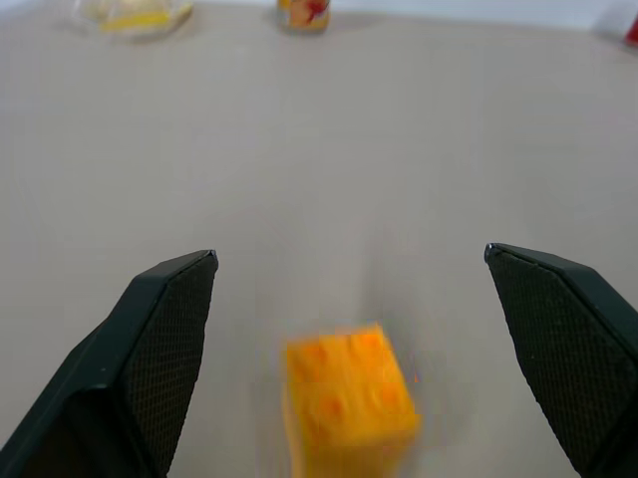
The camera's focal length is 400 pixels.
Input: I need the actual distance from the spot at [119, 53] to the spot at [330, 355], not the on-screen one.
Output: 44.0 cm
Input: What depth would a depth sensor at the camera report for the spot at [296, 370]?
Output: 12.2 cm
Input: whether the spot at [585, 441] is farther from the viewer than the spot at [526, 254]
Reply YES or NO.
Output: NO
